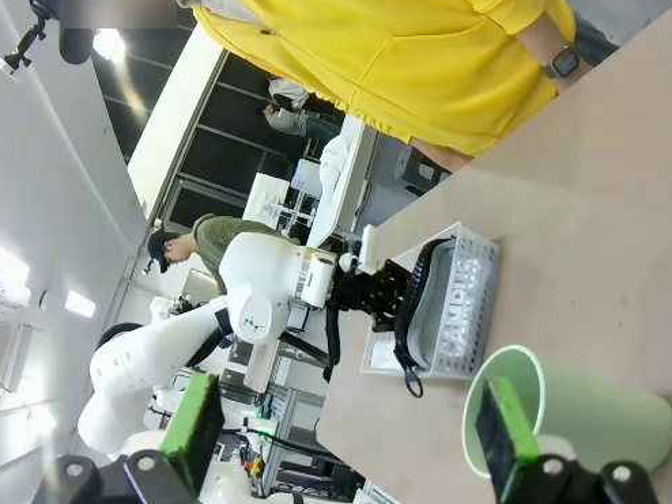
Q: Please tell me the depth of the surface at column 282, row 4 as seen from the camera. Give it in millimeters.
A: 639
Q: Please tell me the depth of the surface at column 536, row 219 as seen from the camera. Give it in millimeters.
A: 640
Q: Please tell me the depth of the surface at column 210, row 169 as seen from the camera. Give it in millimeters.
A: 5235
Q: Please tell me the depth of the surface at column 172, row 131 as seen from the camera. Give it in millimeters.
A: 5016
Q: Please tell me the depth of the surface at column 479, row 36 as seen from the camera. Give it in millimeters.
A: 656
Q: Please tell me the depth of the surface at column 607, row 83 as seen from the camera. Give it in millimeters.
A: 527
